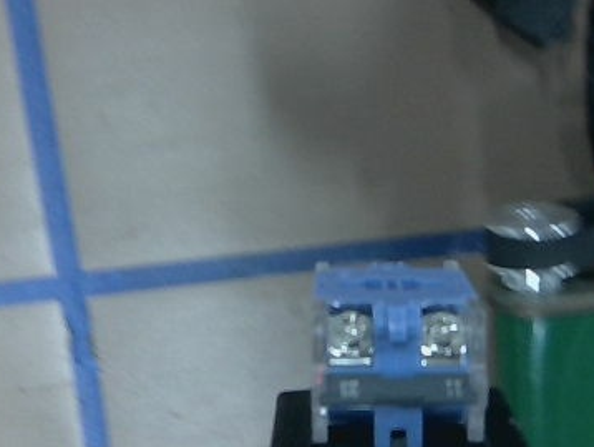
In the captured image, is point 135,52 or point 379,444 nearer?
point 379,444

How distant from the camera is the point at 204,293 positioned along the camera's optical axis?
0.294 meters

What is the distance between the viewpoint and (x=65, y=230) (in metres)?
0.286

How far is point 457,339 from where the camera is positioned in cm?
13.0

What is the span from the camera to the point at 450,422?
0.437 feet

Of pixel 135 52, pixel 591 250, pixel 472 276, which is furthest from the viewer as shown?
pixel 472 276

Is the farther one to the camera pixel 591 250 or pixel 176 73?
pixel 176 73

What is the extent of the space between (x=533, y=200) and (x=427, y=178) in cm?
4.1

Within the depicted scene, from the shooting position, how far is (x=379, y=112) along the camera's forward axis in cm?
27.5

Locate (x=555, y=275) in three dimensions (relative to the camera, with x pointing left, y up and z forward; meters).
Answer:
(-0.074, -0.015, 0.220)

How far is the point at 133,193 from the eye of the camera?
282mm

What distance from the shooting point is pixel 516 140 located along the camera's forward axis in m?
0.279

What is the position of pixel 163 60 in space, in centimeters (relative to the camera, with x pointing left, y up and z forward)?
(4.7, 5.7, 26.9)

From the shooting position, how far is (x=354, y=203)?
285 mm

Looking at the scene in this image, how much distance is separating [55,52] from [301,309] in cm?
12.9

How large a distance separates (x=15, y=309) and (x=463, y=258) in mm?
169

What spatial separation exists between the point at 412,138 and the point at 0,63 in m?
0.147

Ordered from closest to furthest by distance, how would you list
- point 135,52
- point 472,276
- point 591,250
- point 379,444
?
point 379,444 → point 591,250 → point 135,52 → point 472,276

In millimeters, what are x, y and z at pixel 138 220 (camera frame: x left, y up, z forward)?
(58, 1, 285)

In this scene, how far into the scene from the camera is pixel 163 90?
27.2 cm

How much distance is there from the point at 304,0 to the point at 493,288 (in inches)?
4.60

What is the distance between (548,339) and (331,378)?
0.379ft
